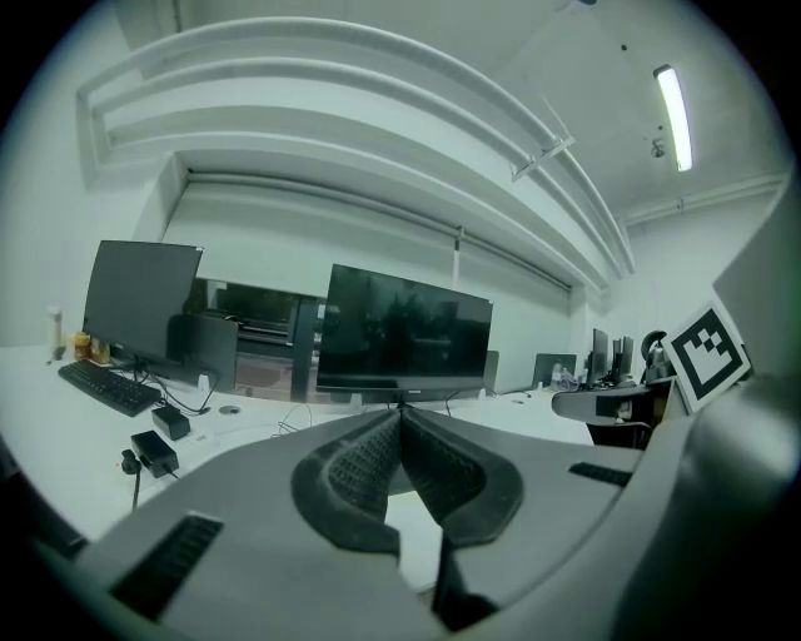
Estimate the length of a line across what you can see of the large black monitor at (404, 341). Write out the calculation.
Physical size ≈ 35.6 cm
Edge pixels: (398, 391), (412, 281)
Apparent size = sqrt((412 - 398)^2 + (391 - 281)^2) = 111 px
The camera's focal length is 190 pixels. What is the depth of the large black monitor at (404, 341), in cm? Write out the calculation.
Depth = focal length * physical size / apparent size = 190 * 35.6 / 111 = 60.9 cm
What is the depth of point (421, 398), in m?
0.73
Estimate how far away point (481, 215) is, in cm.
104.0
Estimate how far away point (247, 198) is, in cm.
75.1
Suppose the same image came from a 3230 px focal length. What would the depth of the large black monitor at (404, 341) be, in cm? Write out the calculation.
Depth = focal length * physical size / apparent size = 3230 * 35.6 / 111 = 1035.9 cm
